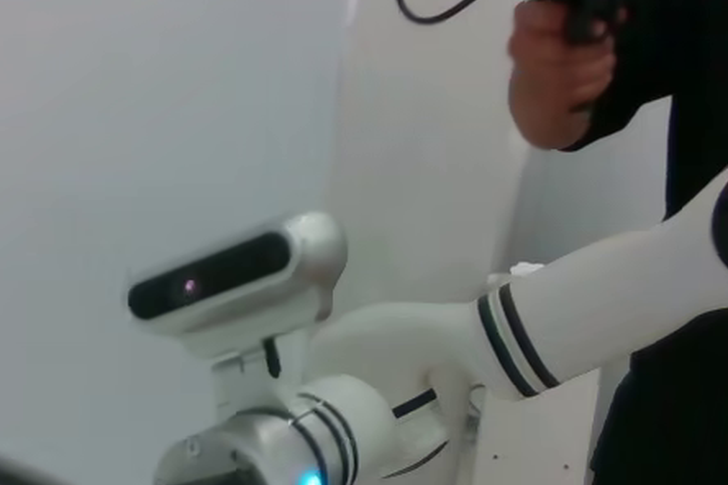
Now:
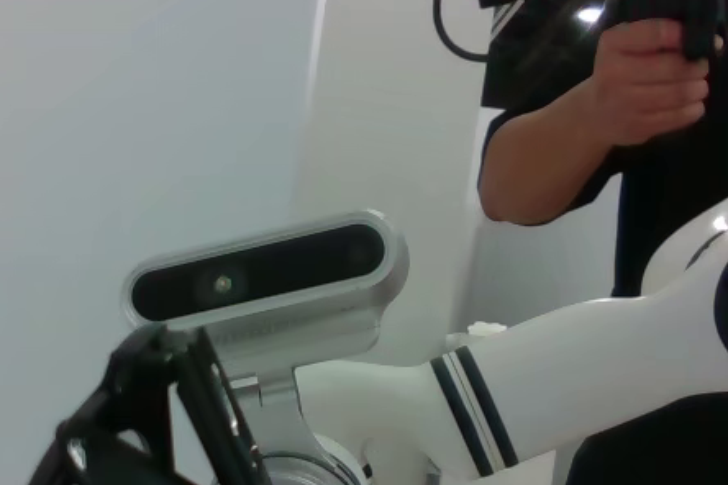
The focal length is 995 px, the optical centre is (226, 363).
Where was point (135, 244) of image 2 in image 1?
[175, 181]
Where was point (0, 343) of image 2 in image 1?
[44, 279]
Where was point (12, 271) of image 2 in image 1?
[55, 207]
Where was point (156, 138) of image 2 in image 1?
[195, 73]
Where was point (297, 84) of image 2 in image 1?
[337, 16]
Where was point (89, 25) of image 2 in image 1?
out of view
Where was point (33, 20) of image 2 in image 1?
out of view
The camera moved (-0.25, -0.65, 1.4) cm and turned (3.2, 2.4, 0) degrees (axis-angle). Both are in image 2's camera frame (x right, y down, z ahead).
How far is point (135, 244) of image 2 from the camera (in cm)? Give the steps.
Same point in image 1: (175, 181)
Lens distortion: small
Corrected for the turn = (175, 181) rotated by (-3.2, -2.4, 0) degrees = (134, 237)
Parallax in y = 237 − 244 = -7 px, too small to triangulate
Depth ≈ 74.9 cm
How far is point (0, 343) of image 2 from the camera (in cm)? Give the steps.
Same point in image 1: (44, 279)
Lens distortion: small
Corrected for the turn = (44, 279) rotated by (-3.2, -2.4, 0) degrees = (1, 334)
Parallax in y = 334 − 343 = -9 px, too small to triangulate
Depth ≈ 75.3 cm
